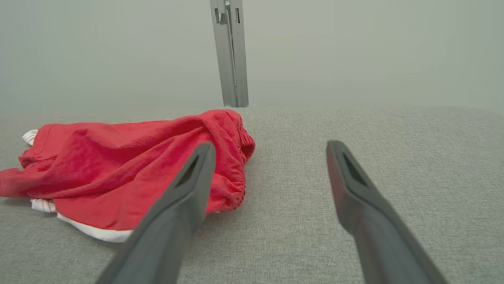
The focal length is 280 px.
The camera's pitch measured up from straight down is 58 degrees.
